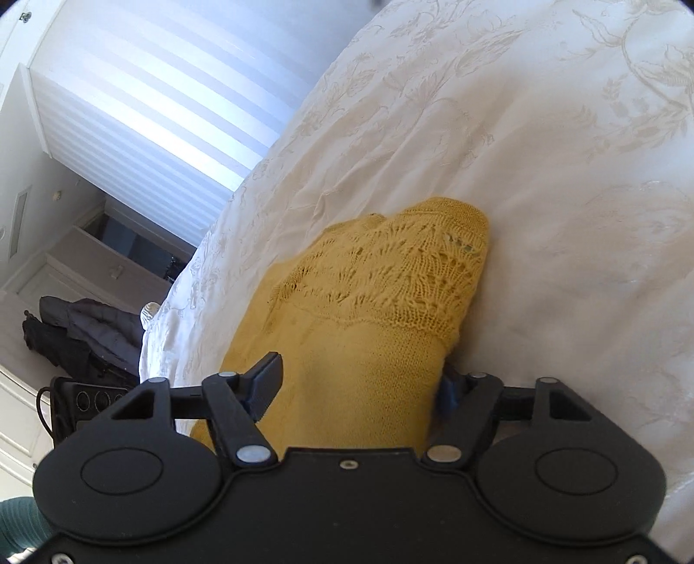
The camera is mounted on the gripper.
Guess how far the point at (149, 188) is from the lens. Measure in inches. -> 62.9
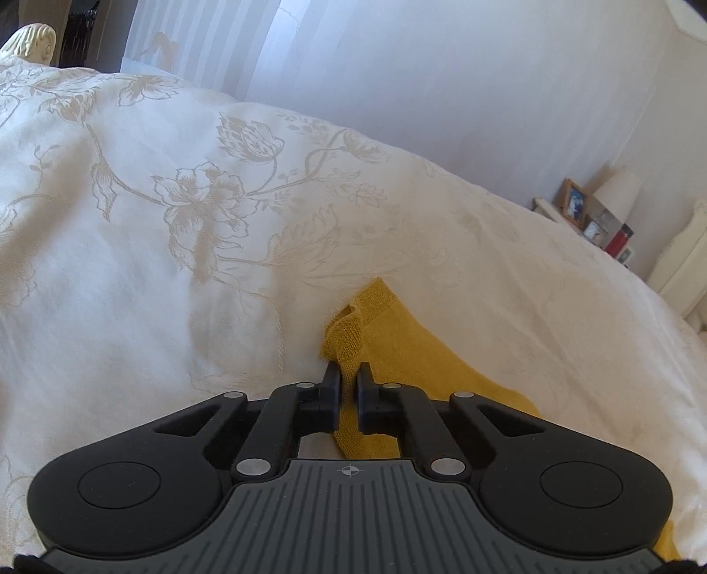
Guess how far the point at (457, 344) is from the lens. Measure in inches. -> 8.8
